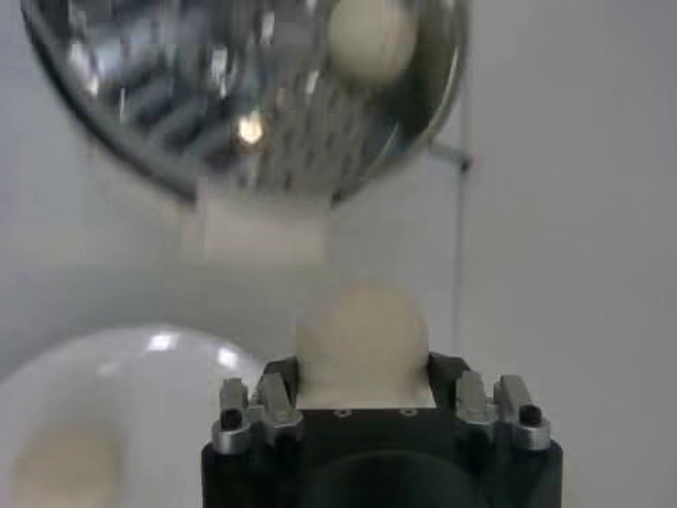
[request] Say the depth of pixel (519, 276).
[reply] Approx. 56.5 centimeters
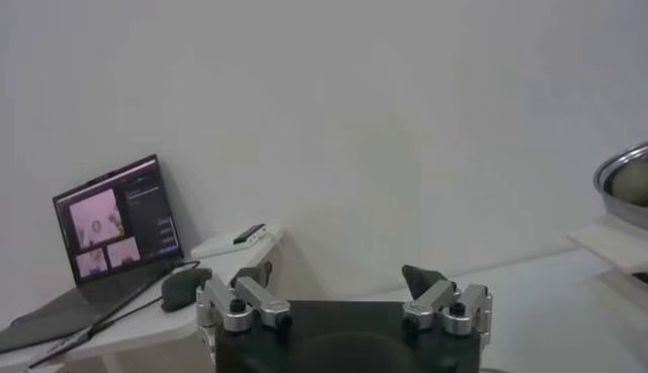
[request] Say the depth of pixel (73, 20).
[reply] Approx. 76.3 centimeters
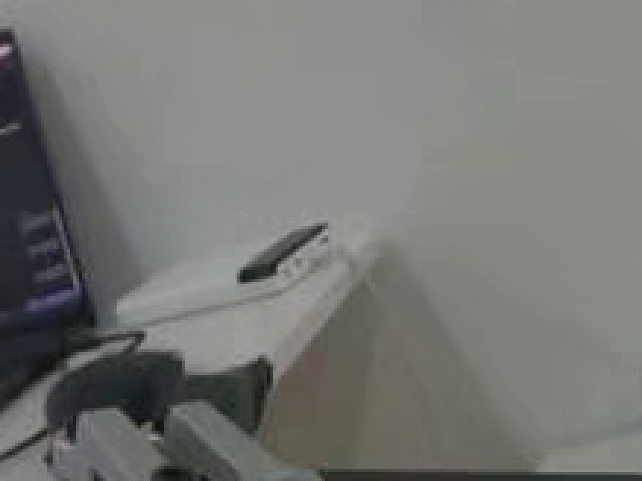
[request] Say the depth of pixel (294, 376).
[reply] Approx. 82.3 centimeters
